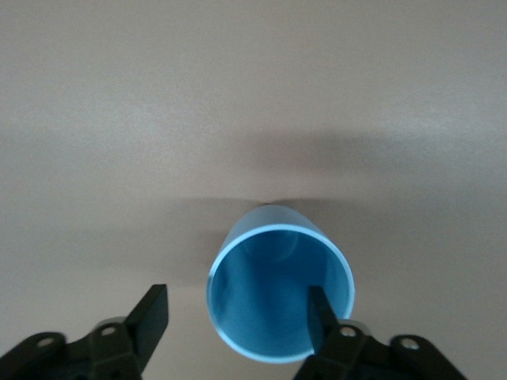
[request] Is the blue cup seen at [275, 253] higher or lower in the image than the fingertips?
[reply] higher
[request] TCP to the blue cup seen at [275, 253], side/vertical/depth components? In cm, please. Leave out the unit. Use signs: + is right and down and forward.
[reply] 2.6, -0.6, 8.6
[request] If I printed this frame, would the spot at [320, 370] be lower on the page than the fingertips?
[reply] yes
